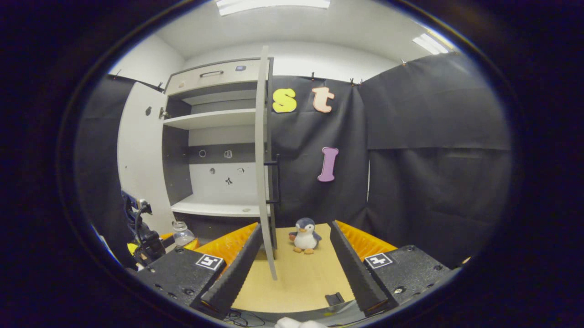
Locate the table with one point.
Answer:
(301,278)

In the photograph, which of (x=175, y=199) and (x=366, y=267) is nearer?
(x=366, y=267)

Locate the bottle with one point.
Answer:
(182, 233)

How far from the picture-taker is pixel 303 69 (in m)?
1.04

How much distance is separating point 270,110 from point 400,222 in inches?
45.70

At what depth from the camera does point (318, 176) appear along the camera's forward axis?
1168 mm

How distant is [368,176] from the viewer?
1.14 metres

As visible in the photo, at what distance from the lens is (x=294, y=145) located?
1113mm

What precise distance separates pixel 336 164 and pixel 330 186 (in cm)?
20.7

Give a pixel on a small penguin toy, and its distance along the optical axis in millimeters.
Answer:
[305, 235], 739 millimeters

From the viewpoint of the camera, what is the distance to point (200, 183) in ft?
2.47

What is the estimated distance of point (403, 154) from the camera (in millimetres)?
760

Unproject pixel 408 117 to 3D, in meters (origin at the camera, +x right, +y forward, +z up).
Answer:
(0.730, 0.651, 0.354)

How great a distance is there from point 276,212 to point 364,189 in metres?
0.78

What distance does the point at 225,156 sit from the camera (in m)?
0.77

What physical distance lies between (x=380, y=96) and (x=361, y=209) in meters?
1.10

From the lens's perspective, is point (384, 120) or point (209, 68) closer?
point (209, 68)

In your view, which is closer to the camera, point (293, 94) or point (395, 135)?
point (395, 135)

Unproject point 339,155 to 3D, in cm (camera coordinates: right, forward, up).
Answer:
(38.5, 115.1, 11.2)

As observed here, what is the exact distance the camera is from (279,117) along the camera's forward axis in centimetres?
108.7
